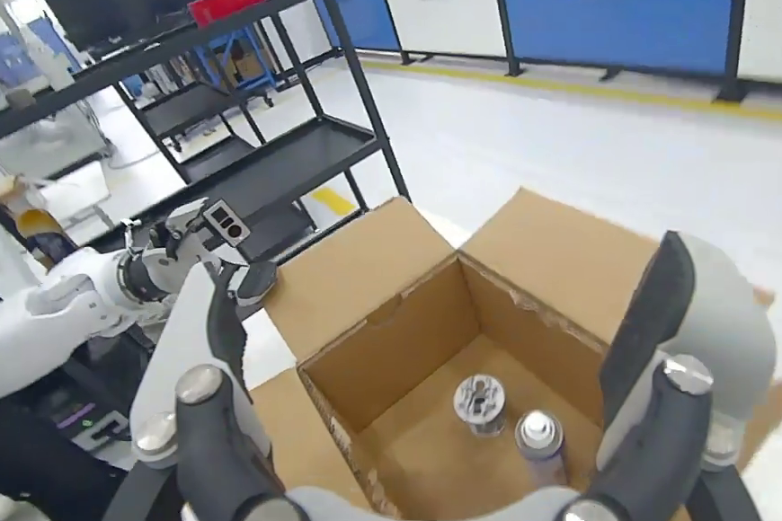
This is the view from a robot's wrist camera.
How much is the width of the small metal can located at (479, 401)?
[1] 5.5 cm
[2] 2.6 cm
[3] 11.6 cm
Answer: 1
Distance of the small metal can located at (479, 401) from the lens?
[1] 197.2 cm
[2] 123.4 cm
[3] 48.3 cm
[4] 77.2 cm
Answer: 3
